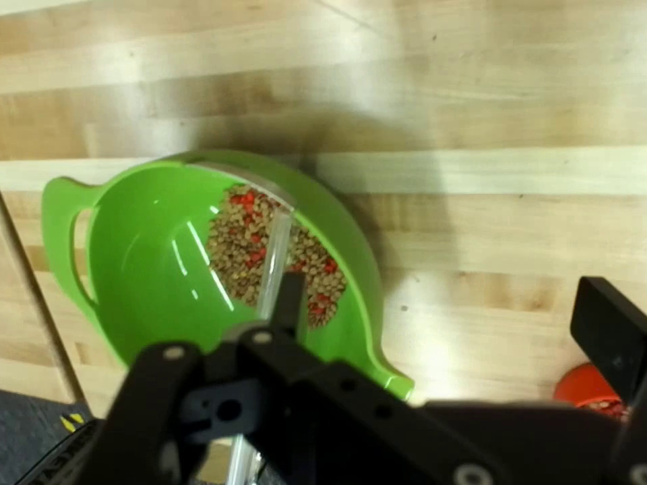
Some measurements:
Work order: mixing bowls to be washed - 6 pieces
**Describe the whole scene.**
A bright green bowl with a handle and a pouring spout sits on a striped wooden surface, with small brown and red pieces inside it. Black gripper parts cover the bottom of the view, and a clear, stick-like piece extends over the bowl. Part of a red container shows at the right edge.

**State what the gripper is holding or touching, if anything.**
The gripper appears to be holding a clear, stick-like object that reaches into the green bowl.

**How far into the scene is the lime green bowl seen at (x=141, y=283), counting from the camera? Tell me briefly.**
Roughly 340 mm from the viewpoint.

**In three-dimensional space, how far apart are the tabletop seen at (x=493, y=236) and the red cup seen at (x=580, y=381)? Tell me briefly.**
My estimate is 106 mm.

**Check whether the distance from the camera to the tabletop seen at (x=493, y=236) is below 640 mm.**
yes

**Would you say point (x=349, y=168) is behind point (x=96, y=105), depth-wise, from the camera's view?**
no

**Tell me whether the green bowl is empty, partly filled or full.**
The green bowl is partly filled, with small brown and red pieces gathered on one side.

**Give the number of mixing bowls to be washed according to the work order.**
The work order lists 6 pieces to be washed.

